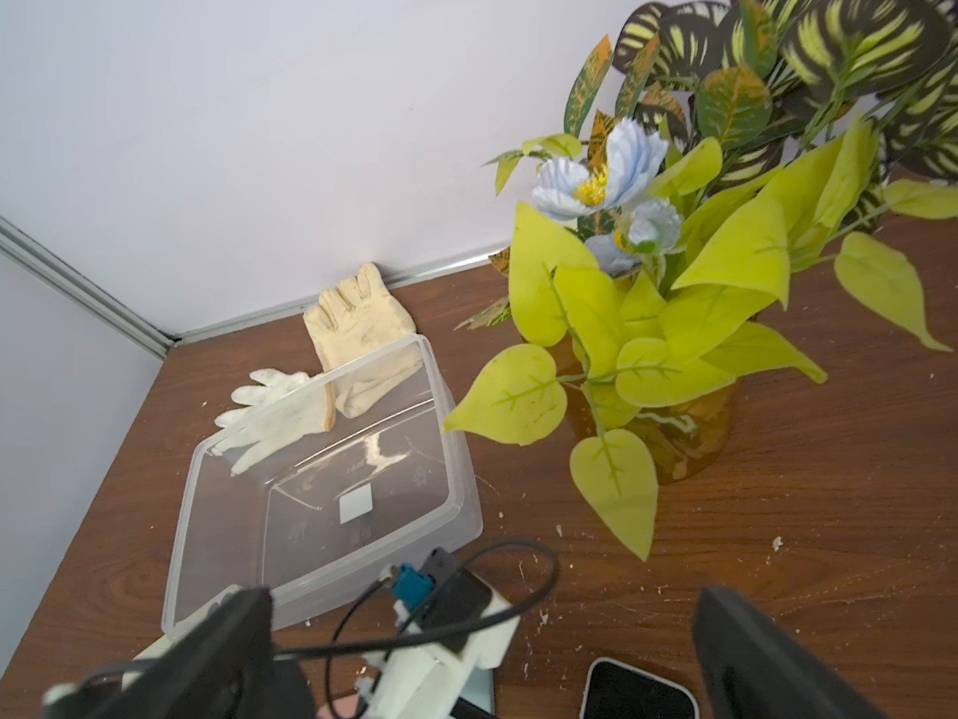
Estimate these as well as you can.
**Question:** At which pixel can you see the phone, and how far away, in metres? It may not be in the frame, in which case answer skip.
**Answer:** 634,717, 0.316 m

